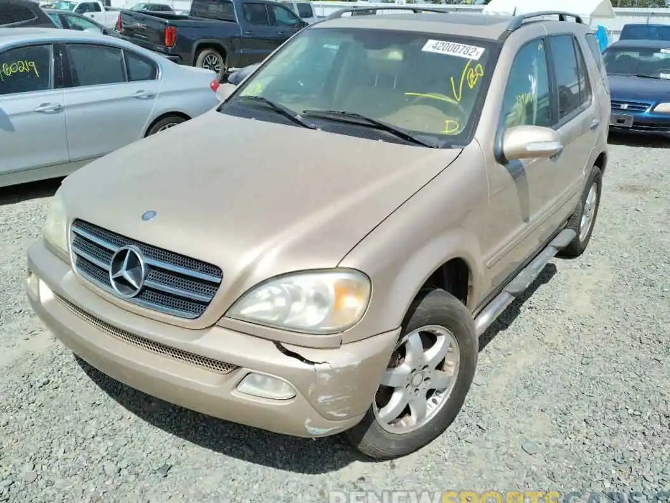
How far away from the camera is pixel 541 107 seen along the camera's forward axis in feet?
12.4

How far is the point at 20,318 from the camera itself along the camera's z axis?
3840mm

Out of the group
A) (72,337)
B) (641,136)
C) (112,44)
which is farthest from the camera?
(641,136)

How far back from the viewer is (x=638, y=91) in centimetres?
996

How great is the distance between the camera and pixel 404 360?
2646mm

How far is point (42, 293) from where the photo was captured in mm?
2915

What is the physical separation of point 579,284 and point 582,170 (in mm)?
869

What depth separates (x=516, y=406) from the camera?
128 inches

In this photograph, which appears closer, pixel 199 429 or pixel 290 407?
pixel 290 407

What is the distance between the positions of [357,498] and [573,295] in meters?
2.65

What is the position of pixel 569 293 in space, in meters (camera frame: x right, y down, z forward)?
(1.74, 0.31, 4.63)

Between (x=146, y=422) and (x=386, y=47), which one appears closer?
(x=146, y=422)

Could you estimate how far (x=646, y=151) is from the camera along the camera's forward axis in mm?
9692

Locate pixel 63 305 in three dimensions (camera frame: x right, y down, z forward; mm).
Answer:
(-1211, 240, 2811)

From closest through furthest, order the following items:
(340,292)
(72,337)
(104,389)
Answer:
(340,292)
(72,337)
(104,389)

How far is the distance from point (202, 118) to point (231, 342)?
1835 mm

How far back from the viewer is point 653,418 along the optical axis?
320 centimetres

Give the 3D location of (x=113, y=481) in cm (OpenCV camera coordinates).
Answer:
(-93, 96, 266)

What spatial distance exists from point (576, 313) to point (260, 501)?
267 cm

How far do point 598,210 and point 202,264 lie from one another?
454 cm

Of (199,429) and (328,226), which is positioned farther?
(199,429)

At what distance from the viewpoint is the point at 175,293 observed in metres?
2.40

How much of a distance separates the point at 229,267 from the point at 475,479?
4.76 ft
